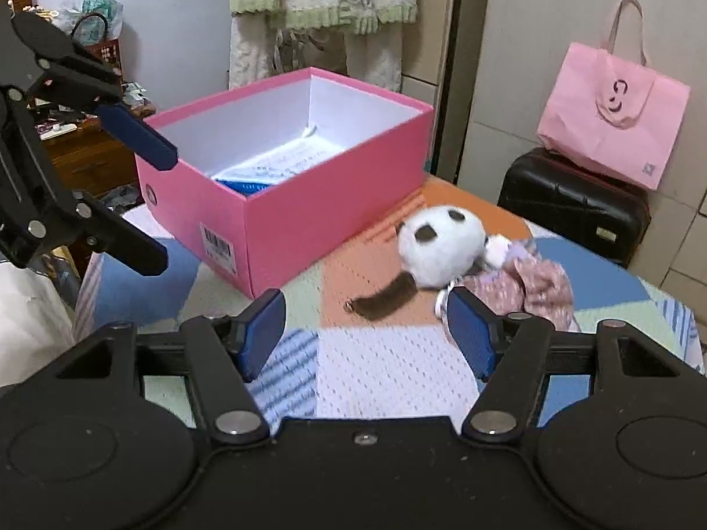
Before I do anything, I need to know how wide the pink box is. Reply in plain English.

The real width of the pink box is roughly 0.326 metres.

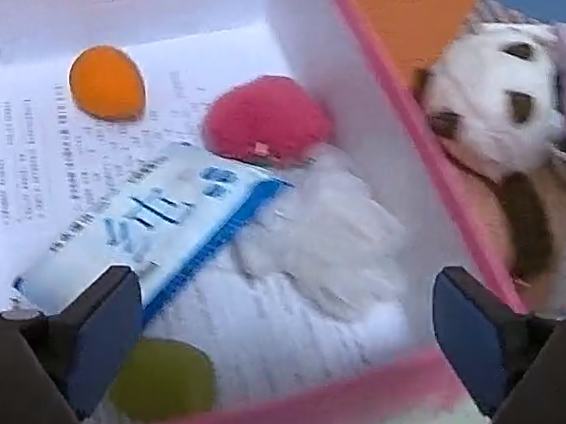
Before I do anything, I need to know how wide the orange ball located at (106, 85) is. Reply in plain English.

The real width of the orange ball located at (106, 85) is roughly 0.044 metres.

